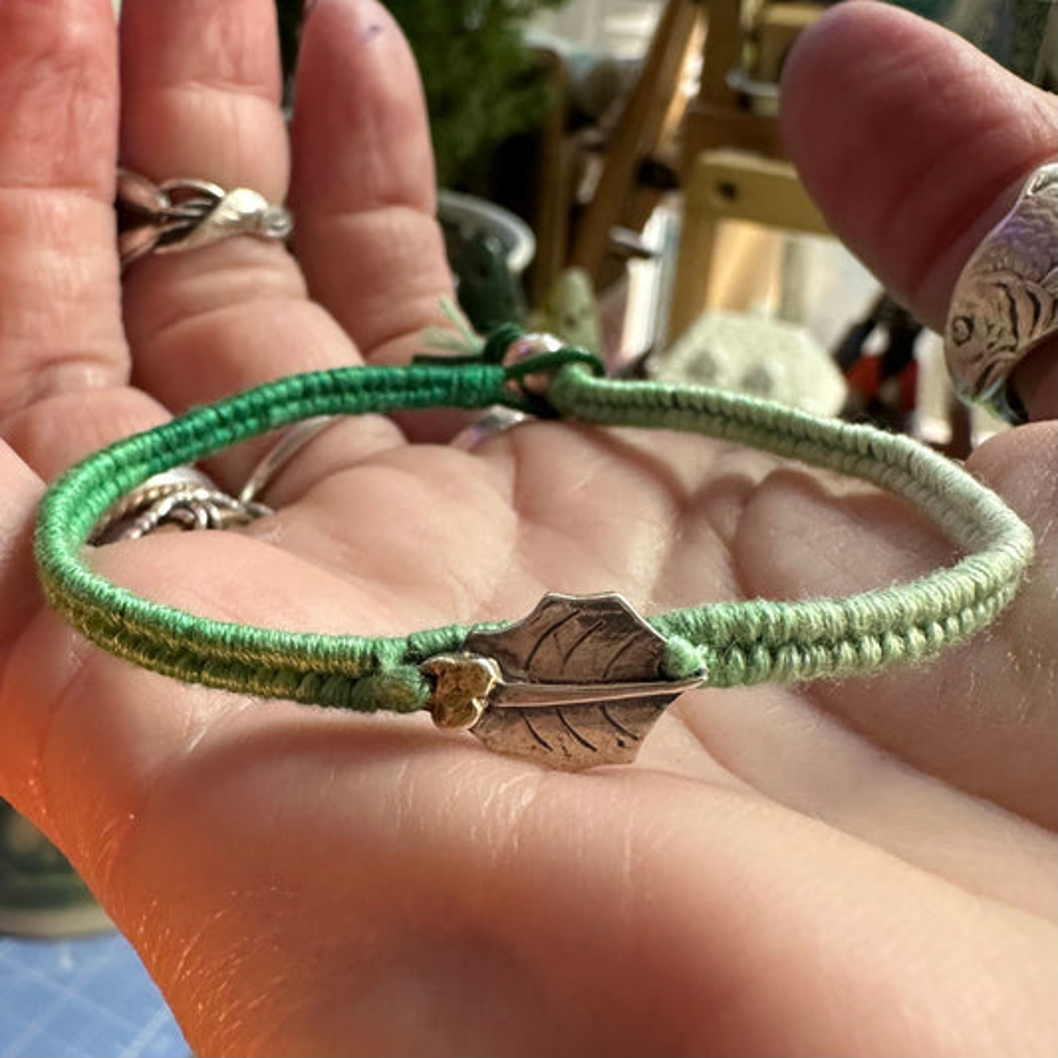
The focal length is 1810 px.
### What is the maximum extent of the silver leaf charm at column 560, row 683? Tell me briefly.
It measures roughly 1.8 centimetres.

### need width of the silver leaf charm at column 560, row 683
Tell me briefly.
Approximately 1.2 centimetres.

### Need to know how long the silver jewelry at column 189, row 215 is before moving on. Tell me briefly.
Somewhere around 1.7 centimetres.

